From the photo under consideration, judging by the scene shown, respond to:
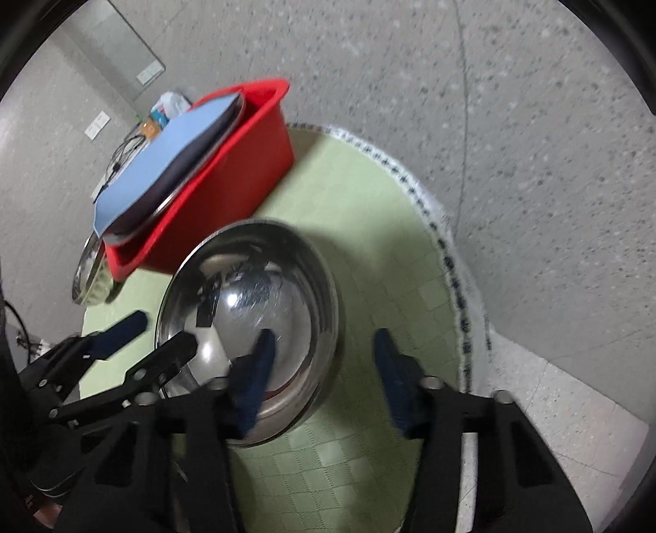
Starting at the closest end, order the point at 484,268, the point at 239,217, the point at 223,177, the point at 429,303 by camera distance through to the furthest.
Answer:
the point at 429,303 → the point at 223,177 → the point at 239,217 → the point at 484,268

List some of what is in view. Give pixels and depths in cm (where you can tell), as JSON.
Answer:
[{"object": "round green table", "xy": [361, 230], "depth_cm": 17.3}, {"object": "speckled grey floor", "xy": [492, 123], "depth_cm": 23.4}, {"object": "shiny steel bowl", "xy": [254, 304], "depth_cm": 14.0}, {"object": "red bin", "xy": [230, 193], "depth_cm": 18.6}, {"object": "blue plate", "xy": [156, 160]}]

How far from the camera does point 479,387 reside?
11.2cm

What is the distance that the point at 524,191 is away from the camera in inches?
11.21

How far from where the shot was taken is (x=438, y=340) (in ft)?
0.417

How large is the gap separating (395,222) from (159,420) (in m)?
0.168

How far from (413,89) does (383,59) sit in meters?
0.061

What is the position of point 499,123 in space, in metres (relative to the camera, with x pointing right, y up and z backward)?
(0.229, 0.193, -0.226)

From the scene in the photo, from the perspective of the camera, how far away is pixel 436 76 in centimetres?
22.6

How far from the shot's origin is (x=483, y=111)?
0.228 m

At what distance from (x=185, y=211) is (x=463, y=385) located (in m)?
0.206

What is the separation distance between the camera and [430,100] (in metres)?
0.270

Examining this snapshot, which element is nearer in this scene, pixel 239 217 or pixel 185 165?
pixel 185 165

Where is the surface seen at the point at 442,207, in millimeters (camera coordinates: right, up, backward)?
(248, 134, -473)

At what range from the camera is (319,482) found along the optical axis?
0.381 ft

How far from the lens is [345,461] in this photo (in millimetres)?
118

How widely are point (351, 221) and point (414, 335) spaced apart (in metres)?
0.092

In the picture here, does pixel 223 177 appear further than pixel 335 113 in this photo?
No
